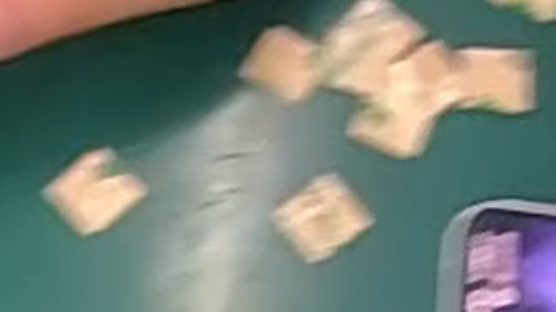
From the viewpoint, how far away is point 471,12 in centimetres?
33.4

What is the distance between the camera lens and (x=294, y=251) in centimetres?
31.0

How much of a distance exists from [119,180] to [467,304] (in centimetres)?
8.1

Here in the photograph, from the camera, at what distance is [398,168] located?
1.042 feet

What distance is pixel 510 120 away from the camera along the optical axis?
32.5 cm

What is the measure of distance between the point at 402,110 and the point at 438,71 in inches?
0.51

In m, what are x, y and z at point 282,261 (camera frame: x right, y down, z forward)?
(0.001, 0.023, 0.309)

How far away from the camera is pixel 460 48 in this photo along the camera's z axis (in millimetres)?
329

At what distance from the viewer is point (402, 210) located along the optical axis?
1.033 ft

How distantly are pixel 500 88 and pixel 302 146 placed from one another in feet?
0.160

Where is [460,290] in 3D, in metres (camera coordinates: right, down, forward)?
(0.039, 0.029, 0.304)

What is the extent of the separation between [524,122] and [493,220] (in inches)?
1.14

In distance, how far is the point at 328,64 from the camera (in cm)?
32.6

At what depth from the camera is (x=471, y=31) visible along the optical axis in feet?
1.091

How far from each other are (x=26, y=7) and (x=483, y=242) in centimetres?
11.3

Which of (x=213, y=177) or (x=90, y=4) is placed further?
(x=213, y=177)

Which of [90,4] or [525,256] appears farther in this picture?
[525,256]

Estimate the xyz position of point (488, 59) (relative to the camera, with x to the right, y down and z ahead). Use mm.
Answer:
(49, -23, 329)

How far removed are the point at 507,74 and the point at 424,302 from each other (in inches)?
2.34

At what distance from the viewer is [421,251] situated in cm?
31.1

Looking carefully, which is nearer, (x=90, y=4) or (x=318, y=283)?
(x=90, y=4)
